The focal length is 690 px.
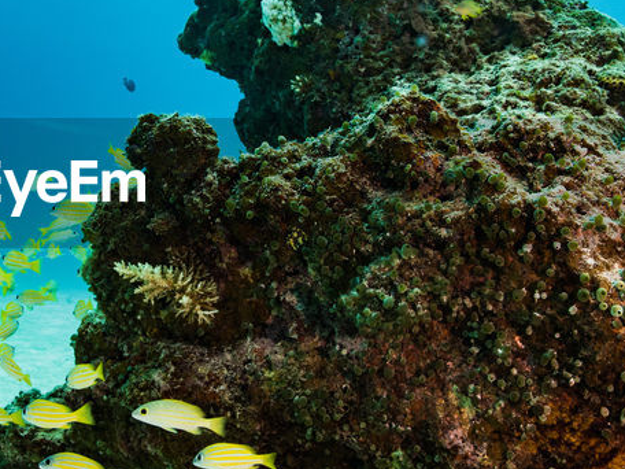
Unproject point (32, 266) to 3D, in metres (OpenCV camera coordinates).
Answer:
(-2.68, 0.30, 6.23)

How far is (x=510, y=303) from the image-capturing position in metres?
3.56

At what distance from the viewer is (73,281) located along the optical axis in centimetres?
3734

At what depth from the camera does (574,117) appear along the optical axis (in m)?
4.54

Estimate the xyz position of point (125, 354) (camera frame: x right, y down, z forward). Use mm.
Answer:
(-1224, 760, 4346)

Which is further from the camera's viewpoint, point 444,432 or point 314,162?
point 314,162

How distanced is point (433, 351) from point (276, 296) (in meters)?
1.00

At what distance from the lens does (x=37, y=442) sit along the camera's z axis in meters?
4.62

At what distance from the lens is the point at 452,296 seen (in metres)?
3.64

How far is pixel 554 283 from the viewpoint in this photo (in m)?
3.52

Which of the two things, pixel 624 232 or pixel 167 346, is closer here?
pixel 624 232

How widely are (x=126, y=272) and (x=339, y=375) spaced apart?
1.31 metres

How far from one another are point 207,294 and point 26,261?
3.07 m

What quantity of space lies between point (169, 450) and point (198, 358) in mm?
554

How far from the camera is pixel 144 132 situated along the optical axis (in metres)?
4.28

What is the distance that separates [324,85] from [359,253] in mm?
3015

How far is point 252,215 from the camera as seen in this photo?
4.18 metres

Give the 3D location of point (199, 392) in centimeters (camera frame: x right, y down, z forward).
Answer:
(-69, 91, 404)

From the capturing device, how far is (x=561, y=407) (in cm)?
352

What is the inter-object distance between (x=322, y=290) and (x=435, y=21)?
136 inches
